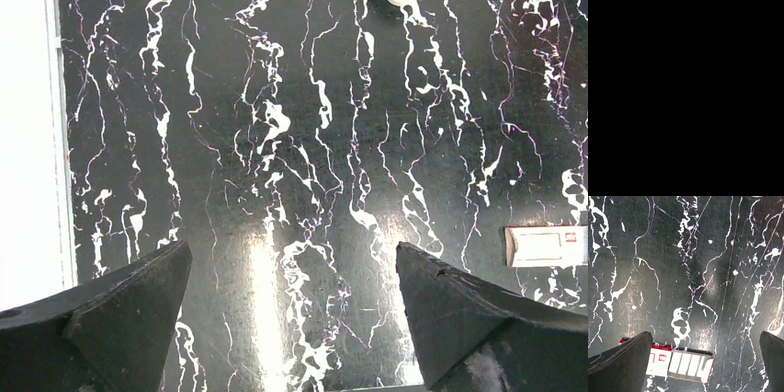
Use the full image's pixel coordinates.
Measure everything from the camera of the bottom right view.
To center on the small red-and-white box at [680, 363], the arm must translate left.
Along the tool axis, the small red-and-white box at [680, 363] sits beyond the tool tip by 32 mm.
